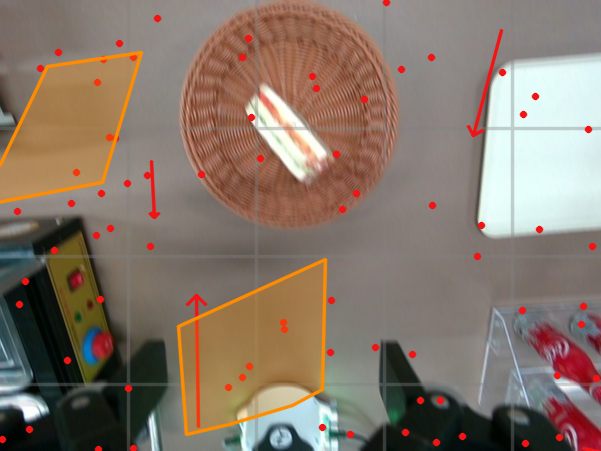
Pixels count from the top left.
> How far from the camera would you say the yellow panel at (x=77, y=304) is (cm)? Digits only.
55.9
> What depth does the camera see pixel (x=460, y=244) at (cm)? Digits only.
61.8
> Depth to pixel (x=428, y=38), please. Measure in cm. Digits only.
50.5
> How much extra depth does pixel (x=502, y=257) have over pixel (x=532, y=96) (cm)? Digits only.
9.4
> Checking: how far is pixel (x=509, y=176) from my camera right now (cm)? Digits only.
57.5
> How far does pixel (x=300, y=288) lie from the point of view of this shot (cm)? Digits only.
64.0
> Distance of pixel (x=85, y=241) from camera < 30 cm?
No.
